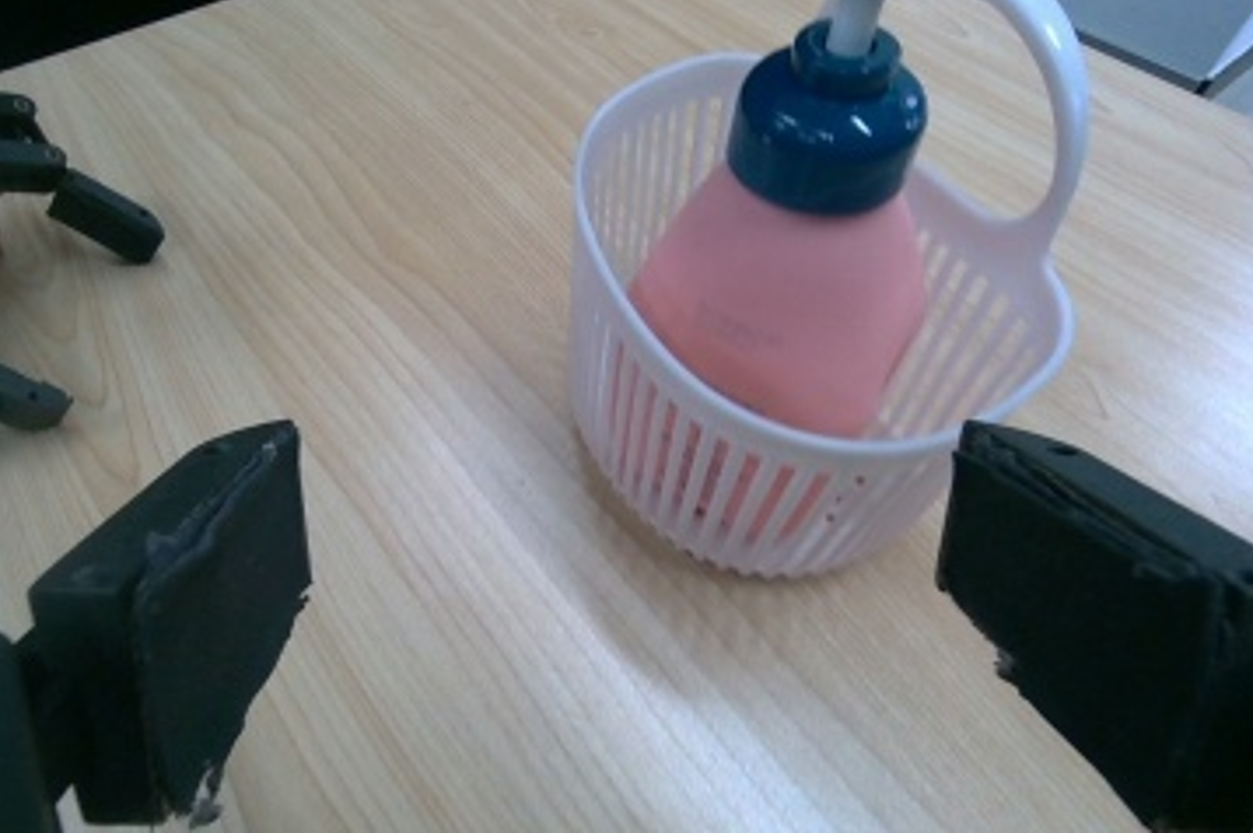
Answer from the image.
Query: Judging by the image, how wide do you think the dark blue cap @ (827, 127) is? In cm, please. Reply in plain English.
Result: Edge to edge, the dark blue cap @ (827, 127) spans 3.5 cm.
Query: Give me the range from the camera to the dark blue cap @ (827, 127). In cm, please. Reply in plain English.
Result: The dark blue cap @ (827, 127) appears at a camera distance of 14.6 cm.
